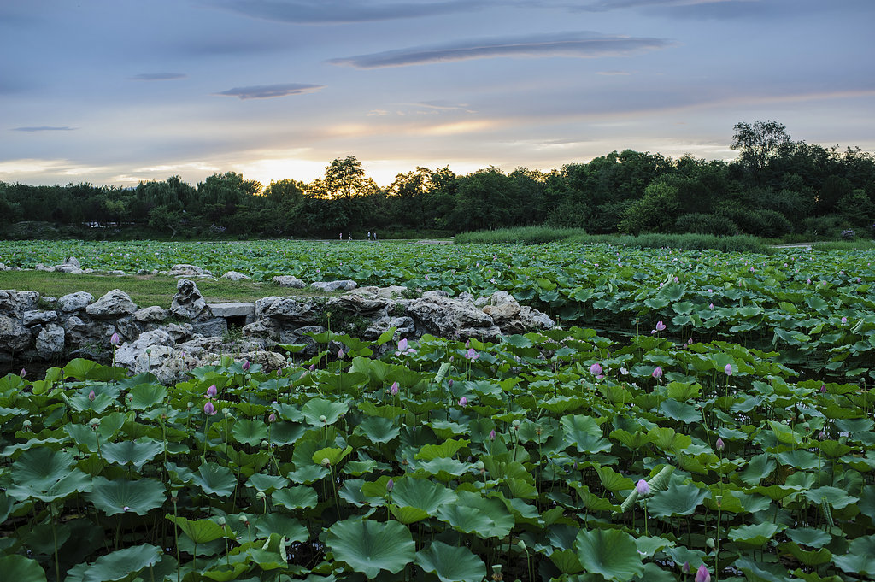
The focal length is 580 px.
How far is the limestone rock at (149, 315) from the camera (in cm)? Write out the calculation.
Edges: (133, 314), (169, 313)
True span ≈ 40.9 cm
Apparent span = √((169 − 133)² + (314 − 313)²) = 36 px
Distance from the camera = focal length × true span / apparent span = 580 × 40.9 / 36 = 658.9 cm
